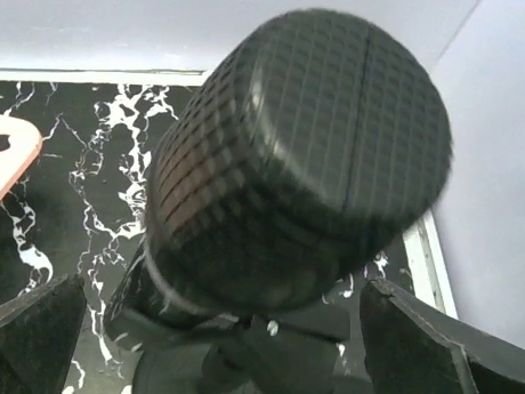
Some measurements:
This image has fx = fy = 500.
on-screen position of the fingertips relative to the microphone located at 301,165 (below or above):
below
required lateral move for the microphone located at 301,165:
right
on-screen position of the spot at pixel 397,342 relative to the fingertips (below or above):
below
